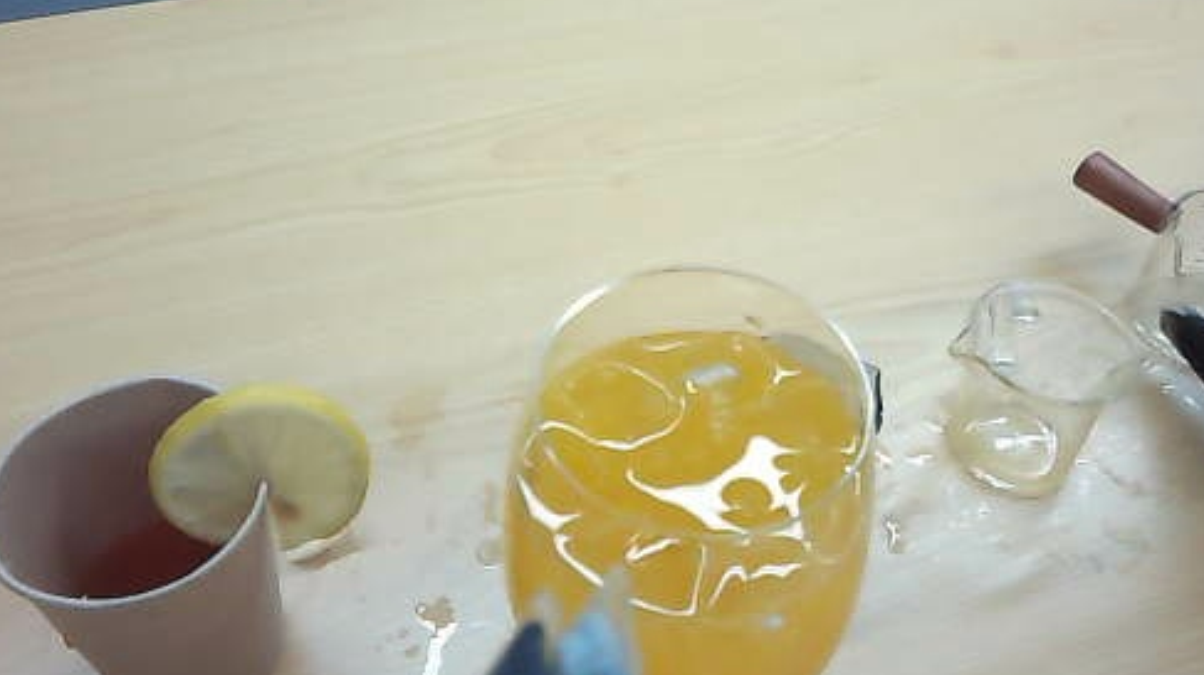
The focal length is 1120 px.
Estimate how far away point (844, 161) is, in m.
0.578
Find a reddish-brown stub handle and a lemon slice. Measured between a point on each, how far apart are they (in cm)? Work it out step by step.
Reddish-brown stub handle: pixel (1101, 179), depth ≈ 51.3 cm
Lemon slice: pixel (288, 438), depth ≈ 31.2 cm
Offset in the image plane ≈ 31.4 cm
Depth offset = 51.3 - 31.2 = 20.1 cm
Distance = √(offset in the image plane² + depth offset²) = √(31.4² + 20.1²) = 37.3 cm
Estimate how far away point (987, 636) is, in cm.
39.0
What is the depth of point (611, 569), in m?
0.211
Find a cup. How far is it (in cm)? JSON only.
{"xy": [174, 614], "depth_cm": 29.7}
